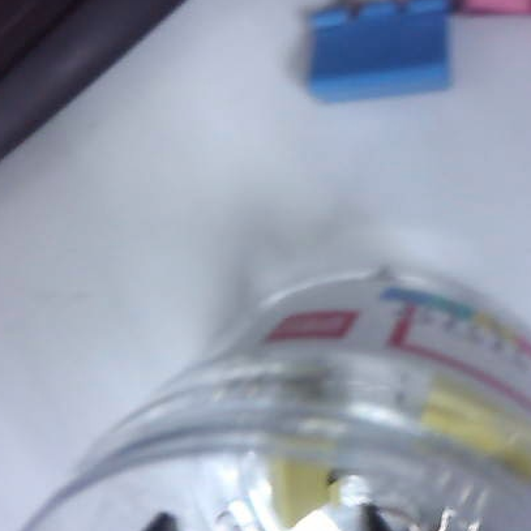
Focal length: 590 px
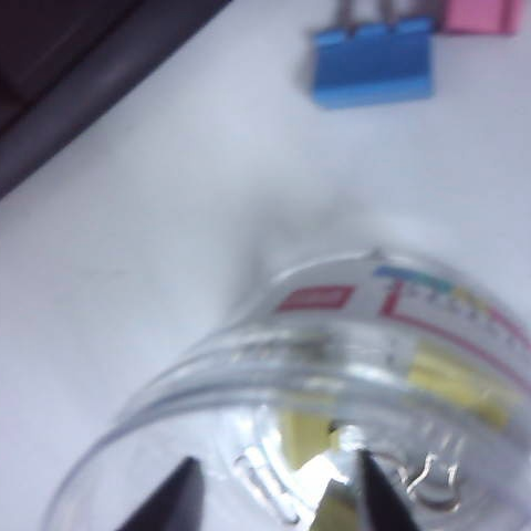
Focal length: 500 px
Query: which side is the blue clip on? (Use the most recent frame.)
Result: right
